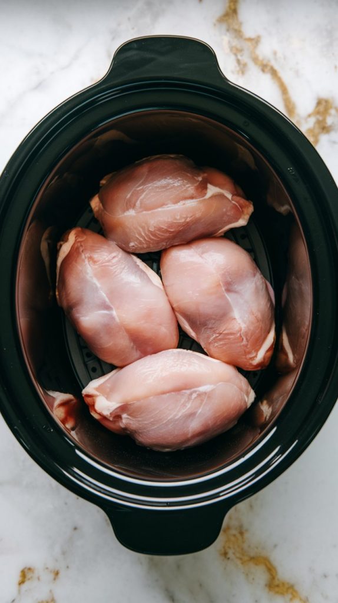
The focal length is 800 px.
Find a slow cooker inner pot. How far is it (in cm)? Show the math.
Position in the image: (73, 354)
Edge pixels: (136, 475), (176, 113)
Apparent size = √((176 - 136)² + (475 - 113)²) = 364 px
Actual size ≈ 31.3 cm
Distance = focal length × actual size / apparent size = 800 × 31.3 / 364 = 68.8 cm
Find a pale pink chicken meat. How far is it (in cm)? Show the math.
Position in the image: (171, 400)
Edge pixels: (87, 403), (254, 395)
Apparent size = √((254 - 87)² + (403 - 395)²) = 167 px
Actual size ≈ 14.2 cm
Distance = focal length × actual size / apparent size = 800 × 14.2 / 167 = 68.0 cm
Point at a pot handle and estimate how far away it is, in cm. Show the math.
Position in the image: (165, 60)
Edge pixels: (112, 59), (217, 63)
Apparent size = √((217 - 112)² + (63 - 59)²) = 105 px
Actual size ≈ 8.0 cm
Distance = focal length × actual size / apparent size = 800 × 8.0 / 105 = 61.0 cm
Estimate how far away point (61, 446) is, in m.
0.63
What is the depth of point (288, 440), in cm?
62.1
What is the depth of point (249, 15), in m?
0.76
